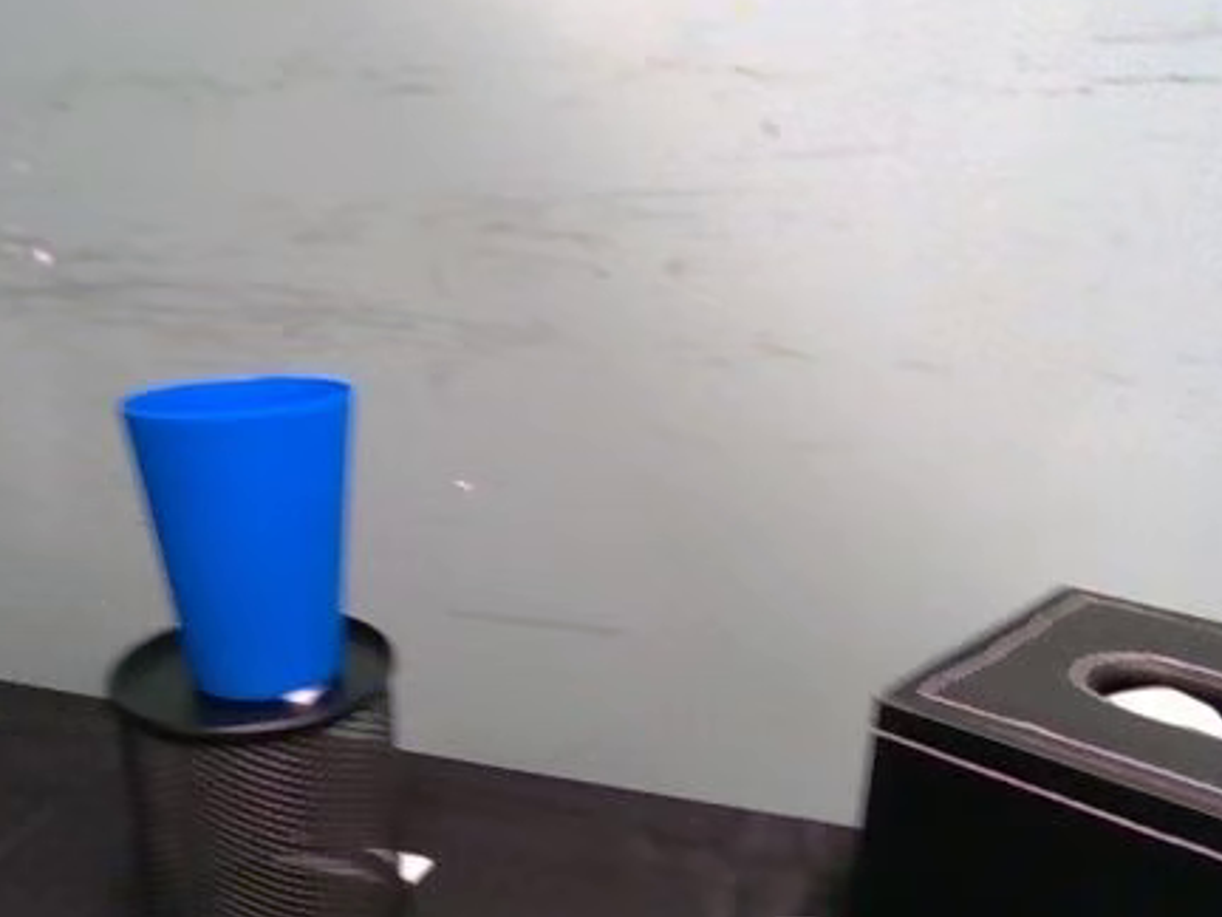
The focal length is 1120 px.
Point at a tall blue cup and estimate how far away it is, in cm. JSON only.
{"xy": [241, 457], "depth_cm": 28.0}
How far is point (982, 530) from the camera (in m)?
0.613
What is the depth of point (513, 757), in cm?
79.3
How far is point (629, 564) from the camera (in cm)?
70.3
